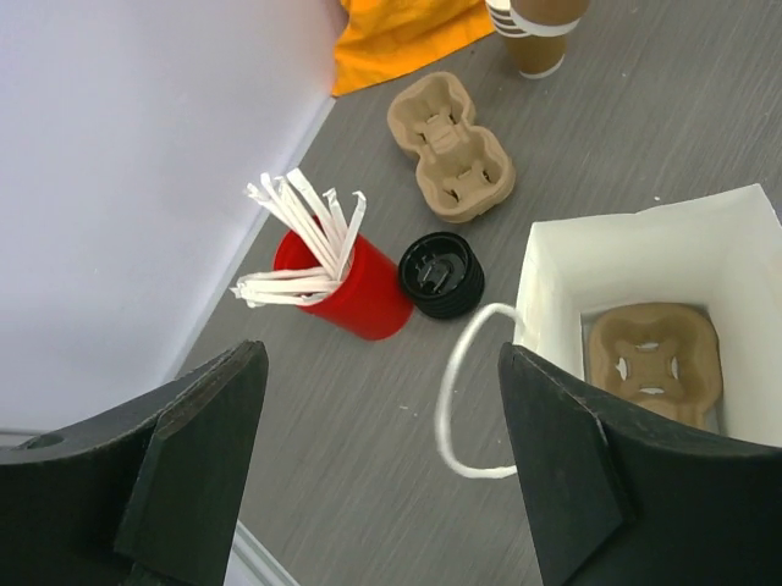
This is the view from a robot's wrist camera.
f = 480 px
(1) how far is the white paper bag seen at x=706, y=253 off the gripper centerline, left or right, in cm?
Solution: right by 21.1 cm
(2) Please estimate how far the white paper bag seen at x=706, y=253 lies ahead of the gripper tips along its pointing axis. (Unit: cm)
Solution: 13.8 cm
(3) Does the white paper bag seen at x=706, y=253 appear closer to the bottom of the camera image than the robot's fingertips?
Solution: no
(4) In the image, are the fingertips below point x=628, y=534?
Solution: no
